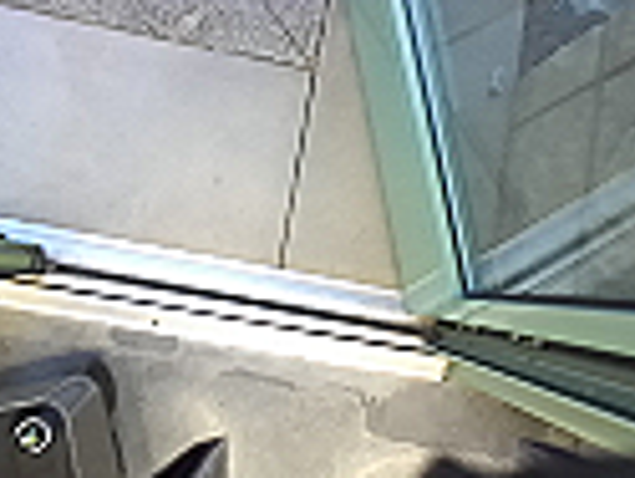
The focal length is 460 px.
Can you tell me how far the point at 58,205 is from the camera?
1019mm

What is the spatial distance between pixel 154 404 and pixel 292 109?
745 millimetres

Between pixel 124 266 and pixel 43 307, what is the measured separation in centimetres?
19.6

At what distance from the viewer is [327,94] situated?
1.116m

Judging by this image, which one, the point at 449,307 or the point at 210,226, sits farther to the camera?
the point at 210,226

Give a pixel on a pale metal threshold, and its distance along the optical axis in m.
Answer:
[231,287], 1.051 m

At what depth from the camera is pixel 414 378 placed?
1.055 metres

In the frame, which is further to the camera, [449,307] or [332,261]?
[332,261]

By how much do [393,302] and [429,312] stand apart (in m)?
0.141

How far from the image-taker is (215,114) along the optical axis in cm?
108.3

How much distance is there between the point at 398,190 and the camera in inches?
37.23

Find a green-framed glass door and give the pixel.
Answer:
[408, 165]

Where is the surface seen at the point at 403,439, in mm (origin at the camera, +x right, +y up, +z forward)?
(195, -456, 1038)

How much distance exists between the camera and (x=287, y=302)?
1.056 meters

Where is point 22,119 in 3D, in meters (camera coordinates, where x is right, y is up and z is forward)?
(-0.676, 0.275, 1.043)

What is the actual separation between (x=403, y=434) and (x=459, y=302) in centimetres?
43.0

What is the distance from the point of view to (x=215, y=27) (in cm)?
111.3

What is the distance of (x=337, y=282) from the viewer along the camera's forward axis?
1069 mm
